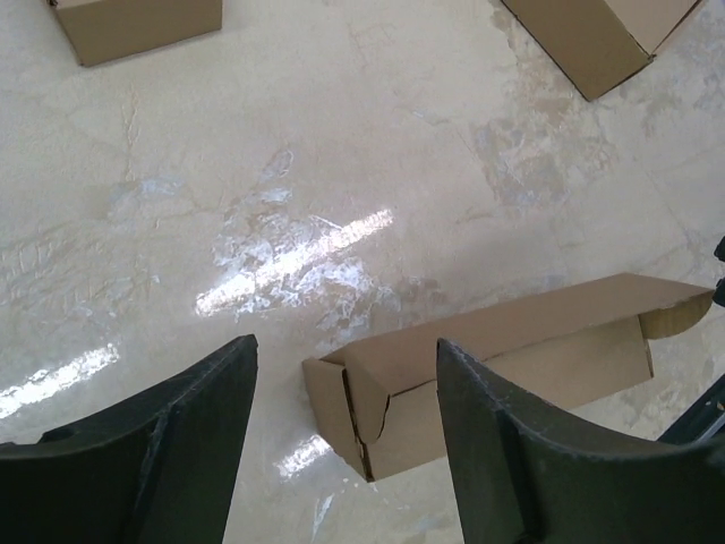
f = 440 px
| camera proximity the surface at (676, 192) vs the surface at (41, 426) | the surface at (41, 426) |
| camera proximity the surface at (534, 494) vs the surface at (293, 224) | the surface at (534, 494) |
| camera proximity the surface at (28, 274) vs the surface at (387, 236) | the surface at (28, 274) |
